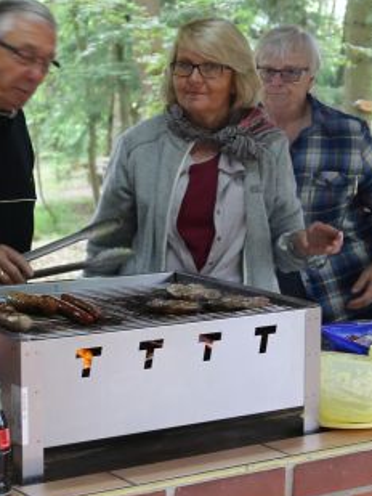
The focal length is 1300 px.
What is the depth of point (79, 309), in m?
2.205
